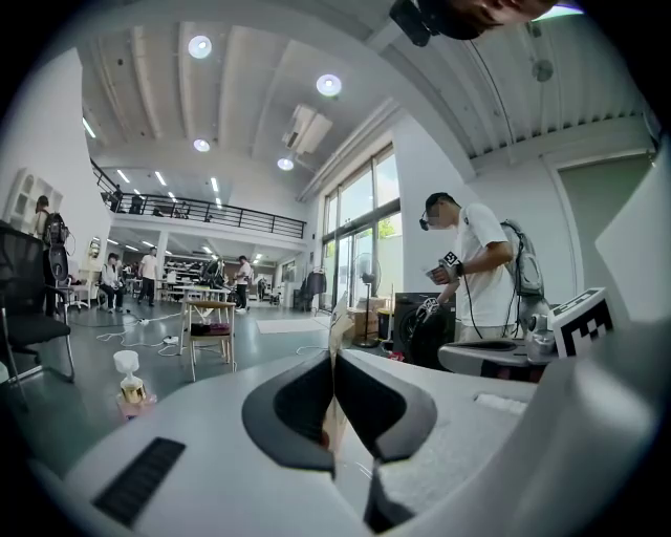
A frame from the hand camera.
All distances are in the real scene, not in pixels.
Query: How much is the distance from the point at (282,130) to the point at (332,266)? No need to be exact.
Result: Approximately 471 centimeters.
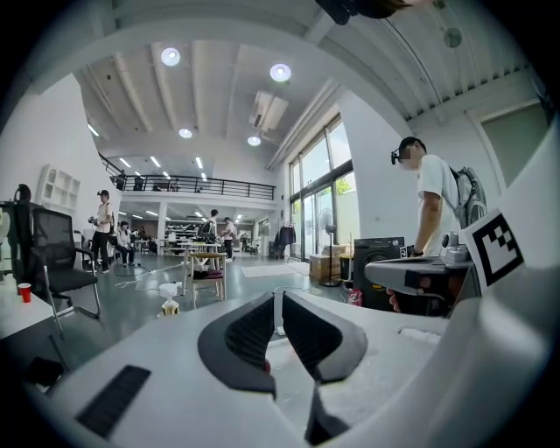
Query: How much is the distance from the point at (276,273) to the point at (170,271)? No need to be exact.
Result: Approximately 254 centimeters.
